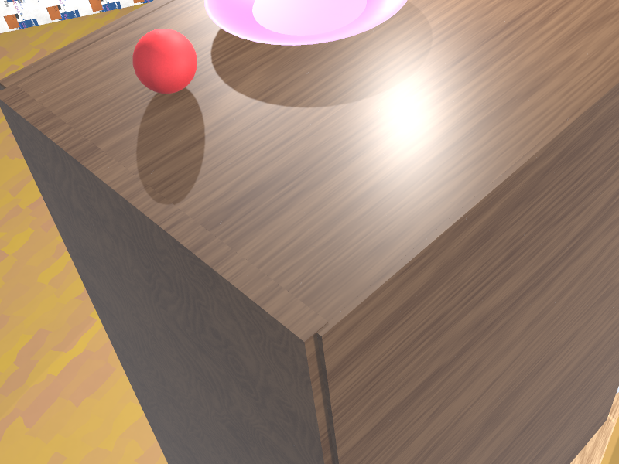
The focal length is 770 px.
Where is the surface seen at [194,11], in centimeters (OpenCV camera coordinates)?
(-8.7, -16.6, 58.1)

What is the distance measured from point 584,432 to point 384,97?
2.187 feet

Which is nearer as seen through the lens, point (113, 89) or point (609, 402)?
point (113, 89)

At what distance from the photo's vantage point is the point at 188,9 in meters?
0.584

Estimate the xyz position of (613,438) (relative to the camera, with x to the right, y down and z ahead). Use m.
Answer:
(0.776, 0.525, 1.966)

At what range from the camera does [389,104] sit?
48.0 cm

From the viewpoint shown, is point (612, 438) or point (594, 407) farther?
point (612, 438)

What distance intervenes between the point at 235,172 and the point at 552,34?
238 mm

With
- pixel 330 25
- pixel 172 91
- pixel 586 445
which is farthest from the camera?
pixel 586 445

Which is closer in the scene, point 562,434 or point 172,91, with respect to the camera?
point 172,91

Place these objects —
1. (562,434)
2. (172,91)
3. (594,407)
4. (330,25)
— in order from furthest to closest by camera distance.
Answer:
(594,407), (562,434), (330,25), (172,91)

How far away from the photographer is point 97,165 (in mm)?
464

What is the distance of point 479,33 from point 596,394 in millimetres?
551

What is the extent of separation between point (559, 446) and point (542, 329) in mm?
350

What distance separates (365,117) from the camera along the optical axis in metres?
0.473

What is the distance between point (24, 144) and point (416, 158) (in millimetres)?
282

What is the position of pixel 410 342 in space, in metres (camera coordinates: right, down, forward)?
(0.058, 0.063, 0.441)

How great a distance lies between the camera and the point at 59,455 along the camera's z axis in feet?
6.815

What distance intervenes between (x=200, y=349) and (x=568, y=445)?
610 mm

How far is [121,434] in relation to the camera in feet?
6.908

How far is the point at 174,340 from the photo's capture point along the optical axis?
0.545 meters

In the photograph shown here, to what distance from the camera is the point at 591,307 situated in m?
0.694

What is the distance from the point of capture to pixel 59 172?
51.6cm
